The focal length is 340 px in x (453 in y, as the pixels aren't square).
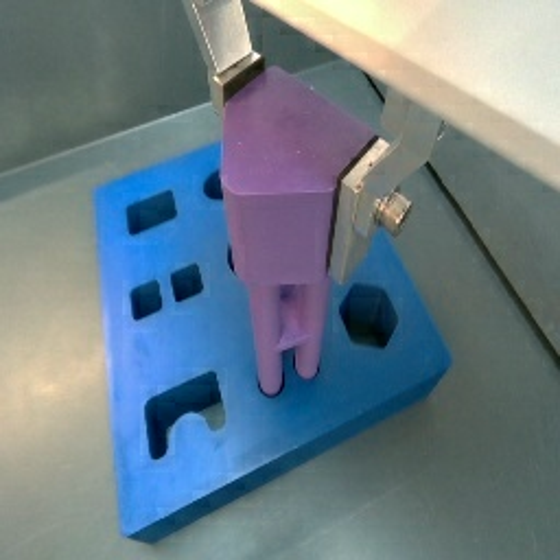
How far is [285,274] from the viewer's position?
0.13 metres

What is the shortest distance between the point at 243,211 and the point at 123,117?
14.95 inches

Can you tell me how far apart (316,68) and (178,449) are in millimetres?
406

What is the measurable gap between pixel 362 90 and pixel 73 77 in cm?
34.5

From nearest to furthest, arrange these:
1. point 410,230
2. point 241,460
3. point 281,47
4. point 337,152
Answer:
point 337,152 → point 241,460 → point 410,230 → point 281,47

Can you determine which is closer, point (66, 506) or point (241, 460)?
point (241, 460)

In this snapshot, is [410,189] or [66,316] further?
[410,189]

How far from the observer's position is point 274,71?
0.13m

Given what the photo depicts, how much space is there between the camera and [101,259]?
0.28m

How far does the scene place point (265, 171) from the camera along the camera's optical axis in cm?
10.6

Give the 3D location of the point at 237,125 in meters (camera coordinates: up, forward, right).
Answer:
(0.040, 0.117, -0.013)

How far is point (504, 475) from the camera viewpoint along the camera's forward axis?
25.0cm

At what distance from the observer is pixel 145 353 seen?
0.24m

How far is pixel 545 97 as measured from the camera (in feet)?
0.21

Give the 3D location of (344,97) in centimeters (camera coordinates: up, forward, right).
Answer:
(17.7, 43.9, 9.1)

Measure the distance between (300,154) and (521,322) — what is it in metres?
0.29

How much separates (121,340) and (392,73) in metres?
0.23

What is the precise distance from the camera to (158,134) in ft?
1.38

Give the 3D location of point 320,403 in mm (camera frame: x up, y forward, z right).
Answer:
(-61, 225, 31)

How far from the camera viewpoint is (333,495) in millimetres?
247

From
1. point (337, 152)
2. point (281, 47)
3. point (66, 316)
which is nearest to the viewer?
point (337, 152)

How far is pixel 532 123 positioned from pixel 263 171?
67mm

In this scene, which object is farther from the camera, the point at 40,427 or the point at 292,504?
the point at 40,427
